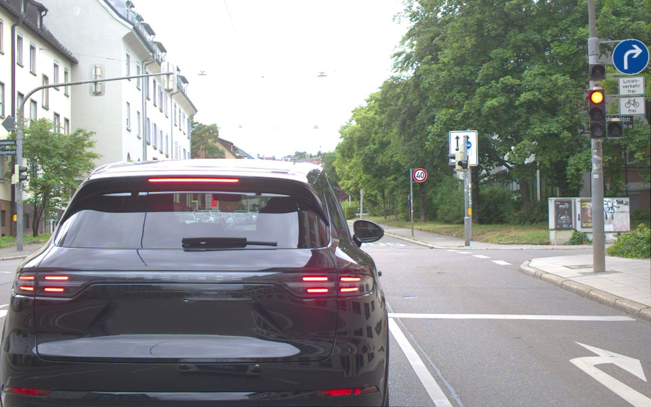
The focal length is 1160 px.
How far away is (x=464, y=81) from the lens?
1746 inches

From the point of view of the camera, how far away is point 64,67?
63657 millimetres

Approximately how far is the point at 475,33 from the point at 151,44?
3303 cm

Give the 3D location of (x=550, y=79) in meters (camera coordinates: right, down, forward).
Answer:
(7.90, -4.14, 40.48)

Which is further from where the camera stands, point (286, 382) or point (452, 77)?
point (452, 77)

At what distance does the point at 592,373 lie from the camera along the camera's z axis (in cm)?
984

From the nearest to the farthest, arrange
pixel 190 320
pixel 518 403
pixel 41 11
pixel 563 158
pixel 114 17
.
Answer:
pixel 190 320
pixel 518 403
pixel 563 158
pixel 41 11
pixel 114 17

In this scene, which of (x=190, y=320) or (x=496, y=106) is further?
(x=496, y=106)

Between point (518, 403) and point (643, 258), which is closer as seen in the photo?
point (518, 403)

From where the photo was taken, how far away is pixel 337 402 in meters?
5.30

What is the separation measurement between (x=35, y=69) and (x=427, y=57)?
64.8ft

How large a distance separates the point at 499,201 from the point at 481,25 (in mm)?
19154

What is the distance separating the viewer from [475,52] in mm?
43891

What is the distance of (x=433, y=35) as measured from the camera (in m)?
53.0

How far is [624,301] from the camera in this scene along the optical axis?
15322 millimetres

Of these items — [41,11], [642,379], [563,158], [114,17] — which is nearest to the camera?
[642,379]

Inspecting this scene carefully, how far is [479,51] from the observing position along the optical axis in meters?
43.7

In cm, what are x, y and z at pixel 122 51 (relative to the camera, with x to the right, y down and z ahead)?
(-1188, -868, 6861)

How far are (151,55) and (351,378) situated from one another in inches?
2833

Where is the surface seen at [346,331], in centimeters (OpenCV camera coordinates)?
(11, 61, 537)

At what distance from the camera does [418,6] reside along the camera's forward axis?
179ft

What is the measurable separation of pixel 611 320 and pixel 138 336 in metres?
9.70

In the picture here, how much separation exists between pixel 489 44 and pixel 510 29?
171 cm
